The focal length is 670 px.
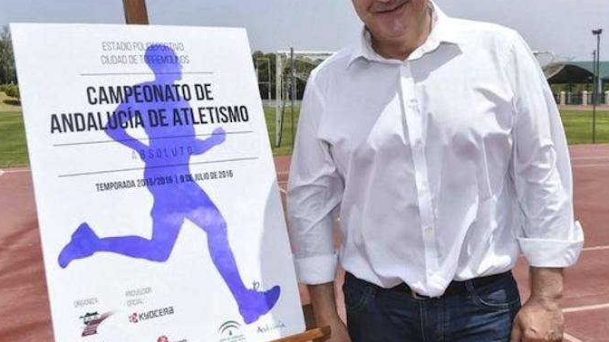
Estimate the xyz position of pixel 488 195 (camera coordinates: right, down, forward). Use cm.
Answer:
(58, 8, 213)

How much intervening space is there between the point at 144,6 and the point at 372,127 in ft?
3.30

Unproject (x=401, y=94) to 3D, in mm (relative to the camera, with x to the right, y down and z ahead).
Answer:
(304, -242, 2127)

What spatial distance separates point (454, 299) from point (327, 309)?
1.52 feet

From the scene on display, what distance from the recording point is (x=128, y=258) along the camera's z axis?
215 centimetres

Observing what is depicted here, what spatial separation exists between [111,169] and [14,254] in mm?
6812

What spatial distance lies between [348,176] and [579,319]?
13.3 feet

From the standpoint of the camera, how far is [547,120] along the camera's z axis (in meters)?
2.09

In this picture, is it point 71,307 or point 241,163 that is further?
point 241,163

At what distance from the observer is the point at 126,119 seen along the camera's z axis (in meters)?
2.24

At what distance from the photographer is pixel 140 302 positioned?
7.06ft

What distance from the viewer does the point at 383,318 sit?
88.0 inches

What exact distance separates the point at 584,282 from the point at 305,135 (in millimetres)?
5199

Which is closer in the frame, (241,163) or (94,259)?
(94,259)

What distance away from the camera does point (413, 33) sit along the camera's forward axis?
2.12 metres

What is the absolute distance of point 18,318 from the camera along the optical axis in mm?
5817

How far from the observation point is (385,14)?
6.90 ft

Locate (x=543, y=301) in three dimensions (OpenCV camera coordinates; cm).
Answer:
(75, 41, 215)

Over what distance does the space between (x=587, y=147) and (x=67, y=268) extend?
22.5 meters

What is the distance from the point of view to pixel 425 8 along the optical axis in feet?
7.06
